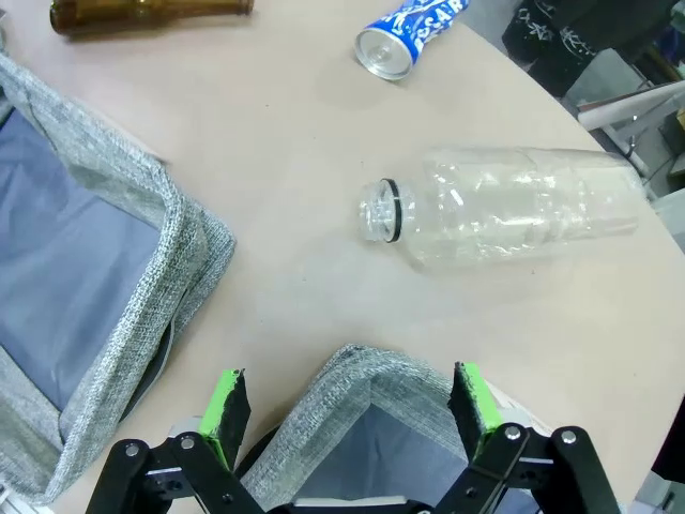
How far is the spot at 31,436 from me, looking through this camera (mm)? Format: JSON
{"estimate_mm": 187}
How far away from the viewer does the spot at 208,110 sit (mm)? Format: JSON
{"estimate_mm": 276}
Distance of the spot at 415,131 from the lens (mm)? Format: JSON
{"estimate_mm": 299}
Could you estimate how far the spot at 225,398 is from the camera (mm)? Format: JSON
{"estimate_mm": 125}
